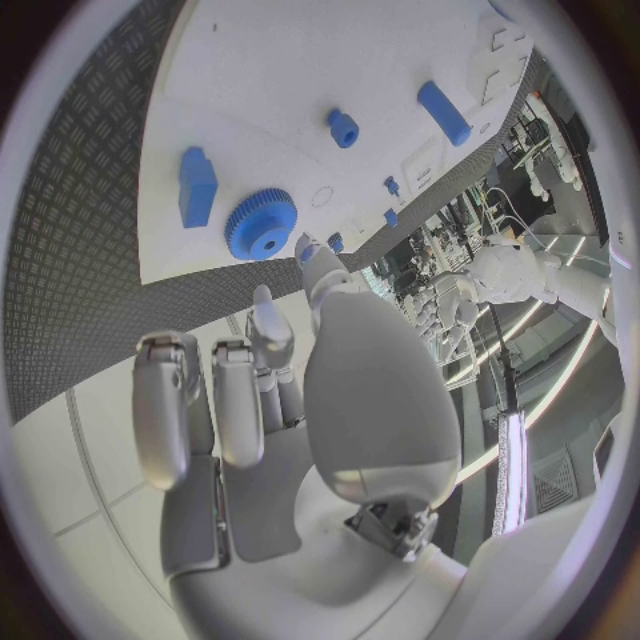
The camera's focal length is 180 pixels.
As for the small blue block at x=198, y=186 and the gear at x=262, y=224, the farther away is the gear.
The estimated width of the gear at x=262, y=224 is 2.2 in.
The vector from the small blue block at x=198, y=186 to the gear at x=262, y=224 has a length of 2.5 in.
